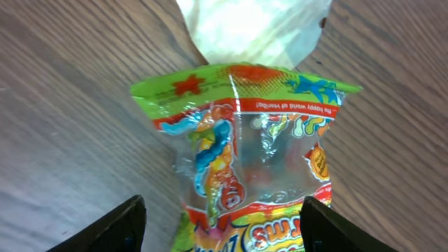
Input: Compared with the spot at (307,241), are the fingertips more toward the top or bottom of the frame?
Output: top
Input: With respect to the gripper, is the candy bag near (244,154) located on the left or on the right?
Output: right
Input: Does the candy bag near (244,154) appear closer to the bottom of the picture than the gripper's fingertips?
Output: no
